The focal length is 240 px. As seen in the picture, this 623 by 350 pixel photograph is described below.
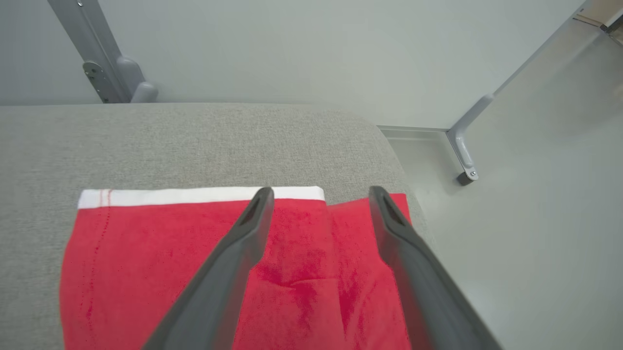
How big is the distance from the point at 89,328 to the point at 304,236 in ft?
0.50

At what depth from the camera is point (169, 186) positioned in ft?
0.71

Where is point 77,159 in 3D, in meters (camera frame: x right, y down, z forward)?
(-0.208, -0.014, 0.206)

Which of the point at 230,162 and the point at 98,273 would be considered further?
the point at 230,162

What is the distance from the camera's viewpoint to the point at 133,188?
0.21 meters

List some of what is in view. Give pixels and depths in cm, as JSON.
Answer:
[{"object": "folded red garment", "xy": [146, 258], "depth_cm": 17.0}]

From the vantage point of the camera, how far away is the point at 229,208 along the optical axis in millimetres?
196

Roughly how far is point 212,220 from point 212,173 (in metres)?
0.06

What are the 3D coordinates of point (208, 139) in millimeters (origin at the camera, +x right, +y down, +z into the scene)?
(-107, -38, 251)

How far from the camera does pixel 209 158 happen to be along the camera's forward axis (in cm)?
23.9

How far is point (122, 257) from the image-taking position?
0.552 feet

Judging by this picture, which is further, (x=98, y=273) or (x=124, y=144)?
(x=124, y=144)

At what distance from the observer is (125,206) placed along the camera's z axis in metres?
0.19

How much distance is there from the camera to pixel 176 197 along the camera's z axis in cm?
20.2

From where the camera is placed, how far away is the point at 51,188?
18.8cm

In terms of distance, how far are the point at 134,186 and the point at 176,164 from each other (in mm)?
40

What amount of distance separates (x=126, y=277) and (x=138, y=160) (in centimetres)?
10.8

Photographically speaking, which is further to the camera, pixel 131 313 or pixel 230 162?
pixel 230 162
